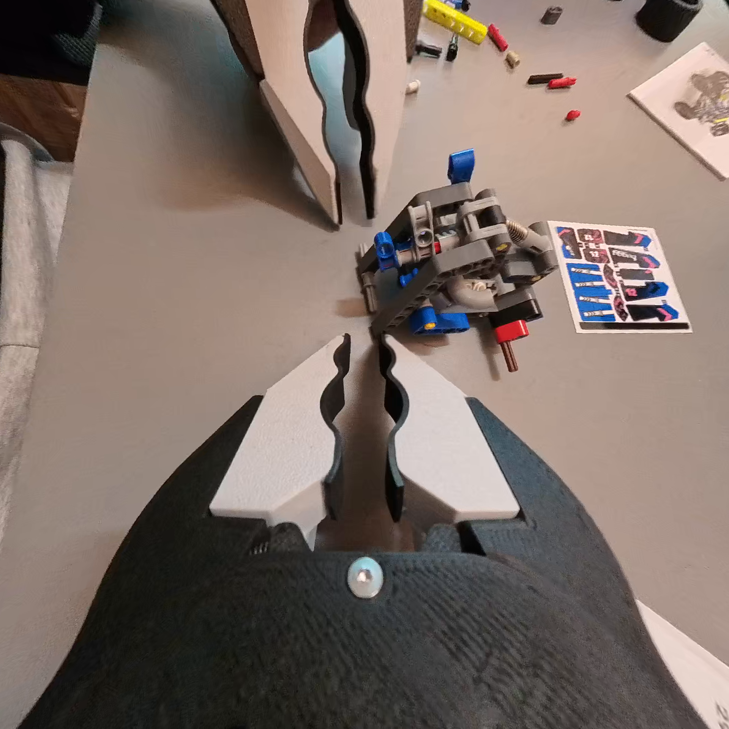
### Could you tell me how far apart pixel (707, 167) and pixel (627, 10) really are?
190 millimeters

### Pixel (658, 491) from pixel (448, 417), distance?
159 millimeters

### I'd like the distance from the camera to pixel (696, 213).
229 millimeters

### What's the camera's distance to pixel (719, 723)?
129 millimeters

### Say whether pixel (627, 10) is located less than 640 millimeters from the camera that shot this.
yes

### Now find how far pixel (719, 723) is from pixel (696, 213).
299 millimeters

### which is nearer, pixel (49, 256) or pixel (658, 491)
pixel (658, 491)

